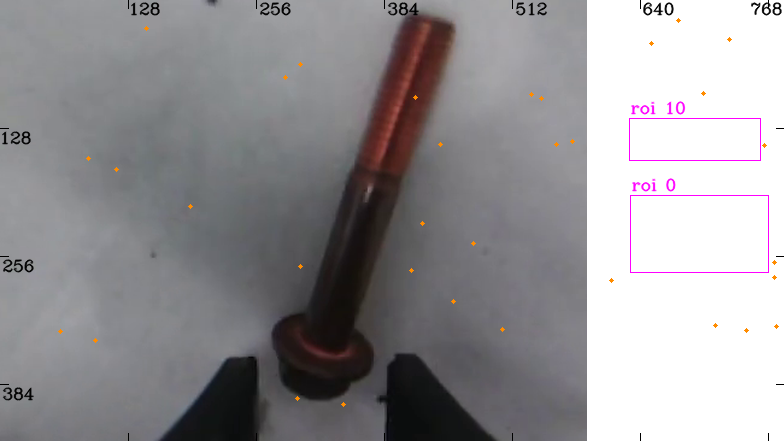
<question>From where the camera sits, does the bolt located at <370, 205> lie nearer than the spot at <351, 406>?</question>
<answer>Yes.</answer>
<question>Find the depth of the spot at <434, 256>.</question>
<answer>Approximately 12.2cm.</answer>
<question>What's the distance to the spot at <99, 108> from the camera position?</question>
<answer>Roughly 10.6cm from the viewpoint.</answer>
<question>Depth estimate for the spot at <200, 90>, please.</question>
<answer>10.5cm.</answer>
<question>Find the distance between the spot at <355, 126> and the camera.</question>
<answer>The camera is 10.8cm from the spot at <355, 126>.</answer>
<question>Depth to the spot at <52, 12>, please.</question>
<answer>Maybe 9.9cm.</answer>
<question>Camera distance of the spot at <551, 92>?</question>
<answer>10.6cm from the camera.</answer>
